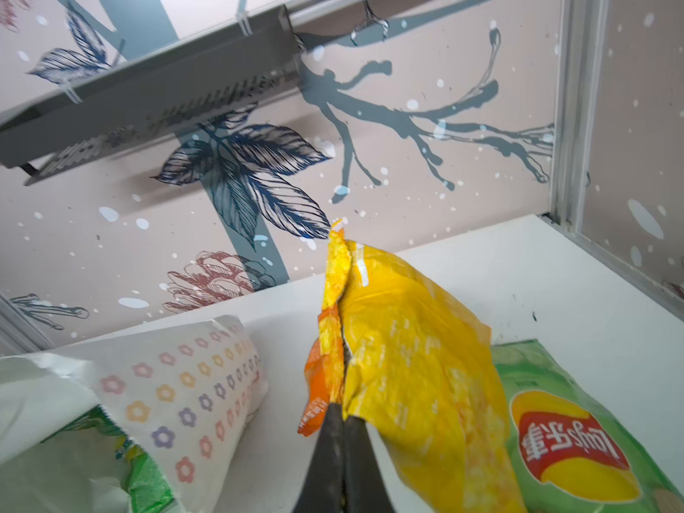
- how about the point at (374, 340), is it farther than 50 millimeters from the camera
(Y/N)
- Y
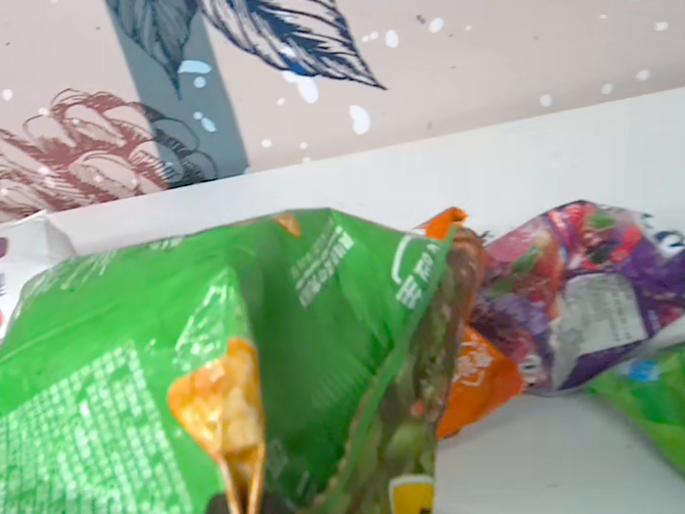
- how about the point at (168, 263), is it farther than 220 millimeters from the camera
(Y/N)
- N
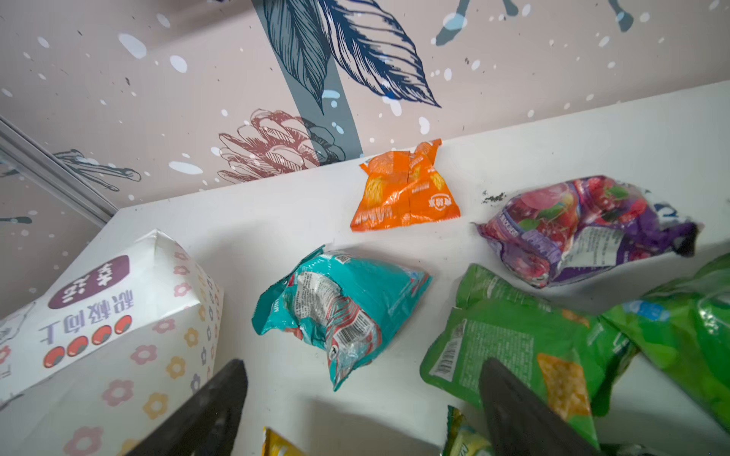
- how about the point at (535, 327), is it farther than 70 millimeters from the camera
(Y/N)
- Y
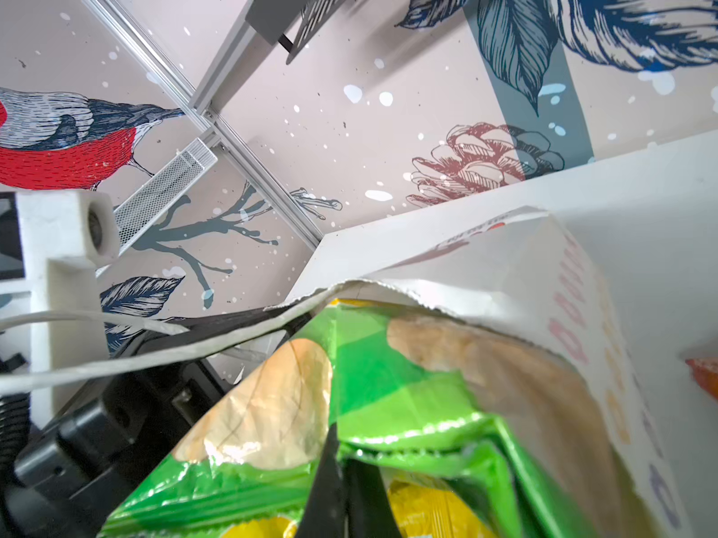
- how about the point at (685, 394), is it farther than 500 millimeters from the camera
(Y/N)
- N
